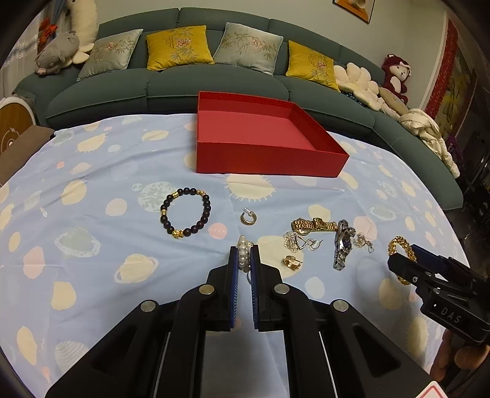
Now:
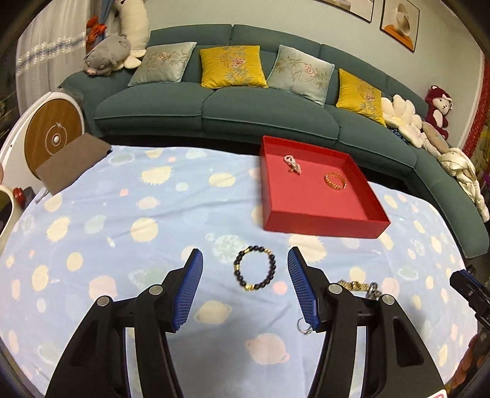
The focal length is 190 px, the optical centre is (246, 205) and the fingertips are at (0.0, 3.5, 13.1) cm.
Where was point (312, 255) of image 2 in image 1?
[257, 191]
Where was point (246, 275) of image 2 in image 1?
[174, 221]
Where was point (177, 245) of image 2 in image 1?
[102, 200]
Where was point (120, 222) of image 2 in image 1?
[53, 191]
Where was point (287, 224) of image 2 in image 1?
[223, 163]
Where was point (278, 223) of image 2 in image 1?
[212, 162]
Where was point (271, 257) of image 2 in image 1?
[205, 198]
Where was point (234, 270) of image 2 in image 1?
[160, 217]
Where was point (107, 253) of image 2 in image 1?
[39, 224]
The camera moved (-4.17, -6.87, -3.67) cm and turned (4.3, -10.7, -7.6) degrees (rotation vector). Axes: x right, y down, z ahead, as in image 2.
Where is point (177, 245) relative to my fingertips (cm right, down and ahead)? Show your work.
Match in image 1: (102, 200)
Lens distortion: too large to triangulate
Depth ≈ 25.3 cm
Right of the camera ≈ -9.8 cm
Down from the camera ≈ 5.6 cm
From the fingertips = (right, down, depth) - fingertips = (-9.8, 5.6, 25.3) - (0.0, 3.5, 13.1) = (-9.8, 2.1, 12.2) cm
Is that point where the fingertips would close? no
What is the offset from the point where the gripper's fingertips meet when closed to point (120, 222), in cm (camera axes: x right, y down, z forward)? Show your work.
Match in image 1: (53, 191)
Lens distortion: too large to triangulate
Depth ≈ 25.8 cm
Right of the camera ≈ -20.4 cm
Down from the camera ≈ 2.7 cm
From the fingertips = (right, down, depth) - fingertips = (-20.4, 2.7, 25.8) - (0.0, 3.5, 13.1) = (-20.4, -0.8, 12.7) cm
Is that point where the fingertips would close? no
